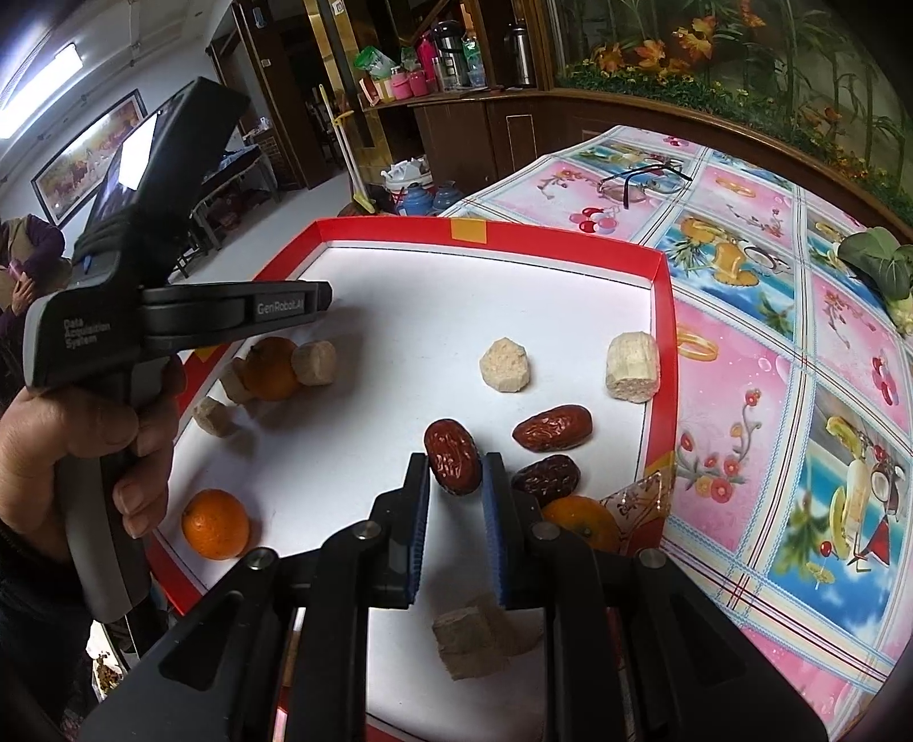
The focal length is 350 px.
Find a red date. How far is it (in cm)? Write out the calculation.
Pixel: (452, 455)
Opposite edges: (443, 418), (465, 495)
Size in pixels = sqrt((465 - 443)^2 + (495 - 418)^2) = 80 px
True size ≈ 2.8 cm
Depth = focal length * true size / size in pixels = 350 * 2.8 / 80 = 12.2 cm
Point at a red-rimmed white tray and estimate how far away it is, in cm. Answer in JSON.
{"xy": [571, 240], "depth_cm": 18.6}
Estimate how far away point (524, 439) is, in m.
0.14
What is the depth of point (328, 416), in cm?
16.5
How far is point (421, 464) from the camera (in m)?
0.11
